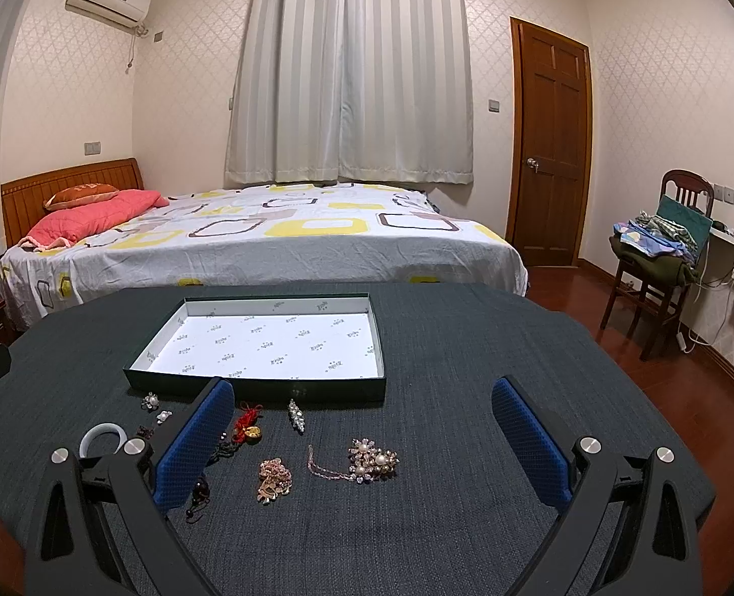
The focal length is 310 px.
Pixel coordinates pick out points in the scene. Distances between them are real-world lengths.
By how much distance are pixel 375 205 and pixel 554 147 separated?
5.843 ft

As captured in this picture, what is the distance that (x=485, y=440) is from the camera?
0.909 ft

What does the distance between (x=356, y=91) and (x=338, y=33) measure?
1.499 feet

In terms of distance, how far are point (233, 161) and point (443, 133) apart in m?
1.43

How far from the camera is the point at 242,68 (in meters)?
1.54

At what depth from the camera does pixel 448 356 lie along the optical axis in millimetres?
415

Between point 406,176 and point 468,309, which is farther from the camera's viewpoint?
point 406,176

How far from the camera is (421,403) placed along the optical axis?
0.33 meters

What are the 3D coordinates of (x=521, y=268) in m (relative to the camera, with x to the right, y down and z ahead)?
(0.395, -0.074, 0.728)

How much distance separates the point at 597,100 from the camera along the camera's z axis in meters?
1.66

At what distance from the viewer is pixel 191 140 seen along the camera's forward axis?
1794 mm

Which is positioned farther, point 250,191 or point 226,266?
point 250,191

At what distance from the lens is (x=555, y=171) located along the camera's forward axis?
197.4 centimetres

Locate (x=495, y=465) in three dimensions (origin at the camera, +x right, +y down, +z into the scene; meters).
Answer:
(0.122, 0.159, 0.247)

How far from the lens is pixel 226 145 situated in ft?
6.05

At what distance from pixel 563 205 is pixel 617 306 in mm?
926

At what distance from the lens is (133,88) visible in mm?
1503

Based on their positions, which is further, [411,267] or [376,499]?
[411,267]

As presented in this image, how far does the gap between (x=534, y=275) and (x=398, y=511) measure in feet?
7.65

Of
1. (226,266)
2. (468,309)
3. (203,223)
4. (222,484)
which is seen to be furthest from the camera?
(203,223)

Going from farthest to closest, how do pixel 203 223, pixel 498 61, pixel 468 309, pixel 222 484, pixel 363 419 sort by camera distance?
1. pixel 498 61
2. pixel 203 223
3. pixel 468 309
4. pixel 363 419
5. pixel 222 484

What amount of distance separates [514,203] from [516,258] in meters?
1.66

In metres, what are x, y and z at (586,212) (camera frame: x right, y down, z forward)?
(1.906, -0.733, 2.139)
